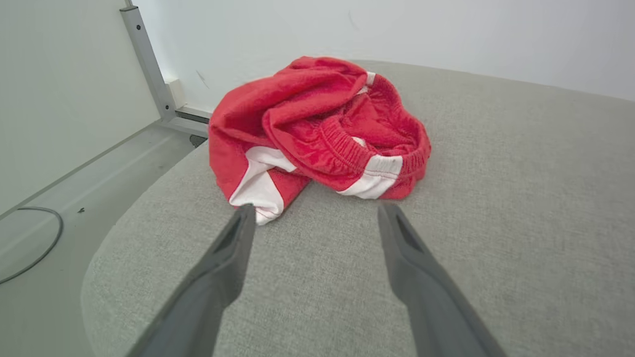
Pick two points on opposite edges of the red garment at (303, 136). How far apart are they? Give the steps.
Real size ≈ 17.9 cm
Endpoints: (210, 154), (413, 116)
Size in the image = √((413 - 210)² + (154 - 116)²) = 207 px
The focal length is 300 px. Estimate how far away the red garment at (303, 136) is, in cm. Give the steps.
Depth = focal length · real size / size in the image = 300 · 17.9 / 207 = 25.9 cm
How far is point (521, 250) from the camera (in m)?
0.196
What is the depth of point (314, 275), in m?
0.199
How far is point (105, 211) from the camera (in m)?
0.769
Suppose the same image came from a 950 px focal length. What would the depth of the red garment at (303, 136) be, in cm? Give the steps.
Depth = focal length · real size / size in the image = 950 · 17.9 / 207 = 82.1 cm
